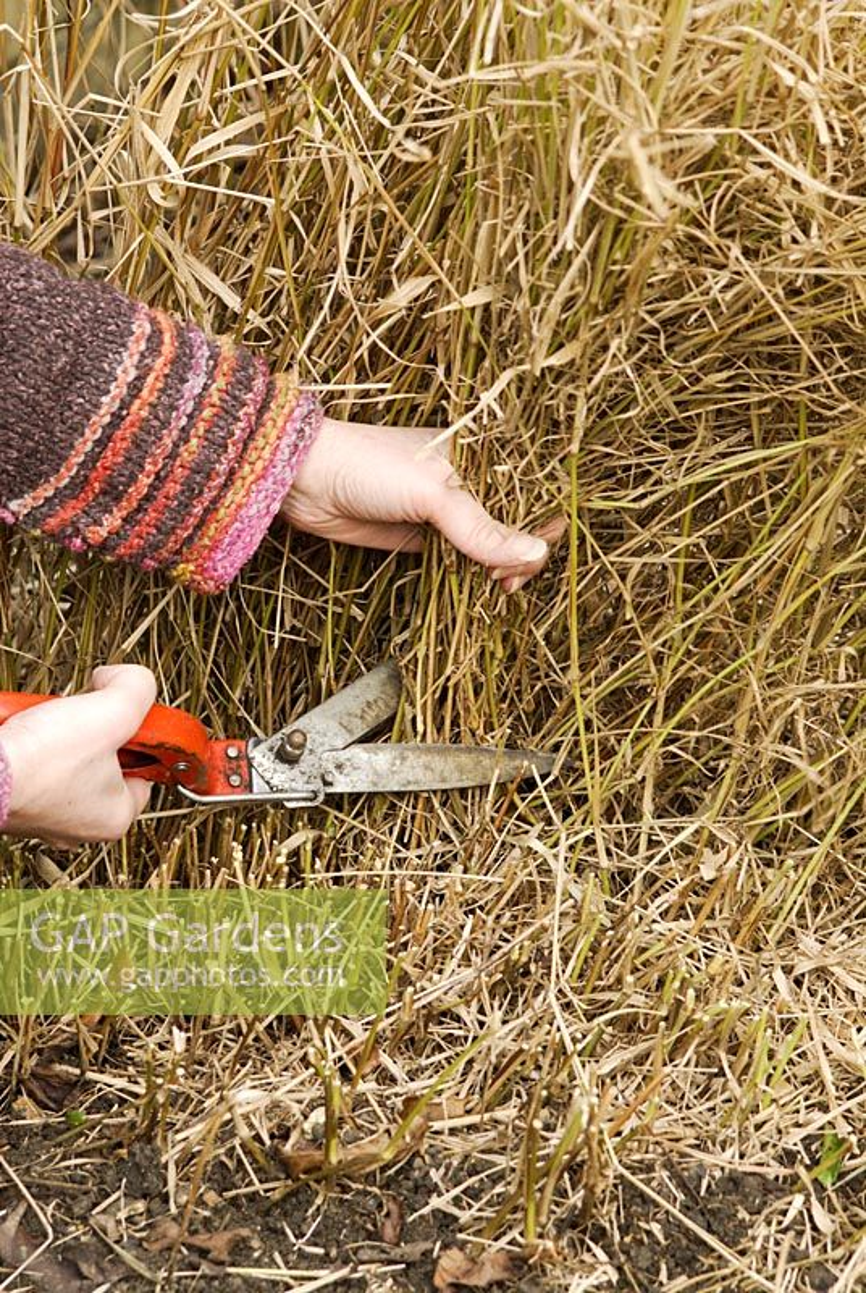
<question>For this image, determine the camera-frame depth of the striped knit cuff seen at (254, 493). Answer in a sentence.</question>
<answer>That's 1.30 m.</answer>
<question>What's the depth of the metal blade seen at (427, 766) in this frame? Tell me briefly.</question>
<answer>Estimated at 1.35 m.</answer>
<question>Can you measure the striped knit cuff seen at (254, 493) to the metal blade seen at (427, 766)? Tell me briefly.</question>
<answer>About 0.19 m.</answer>
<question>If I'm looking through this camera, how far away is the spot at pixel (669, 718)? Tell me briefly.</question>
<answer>Somewhere near 1.40 m.</answer>
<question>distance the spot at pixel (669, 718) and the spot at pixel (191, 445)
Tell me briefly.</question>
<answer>Somewhere around 0.34 m.</answer>
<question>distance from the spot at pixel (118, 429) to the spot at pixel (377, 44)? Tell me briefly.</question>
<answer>approx 0.26 m</answer>
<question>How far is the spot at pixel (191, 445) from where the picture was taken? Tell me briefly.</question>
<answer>1.28 m from the camera.</answer>
